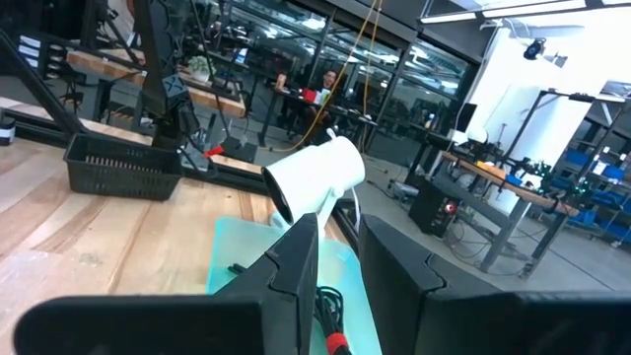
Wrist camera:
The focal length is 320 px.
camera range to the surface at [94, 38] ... 1506 mm
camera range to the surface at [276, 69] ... 4451 mm
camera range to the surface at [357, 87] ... 4741 mm
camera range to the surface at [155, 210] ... 479 mm
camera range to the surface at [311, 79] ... 4605 mm
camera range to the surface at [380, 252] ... 83 mm
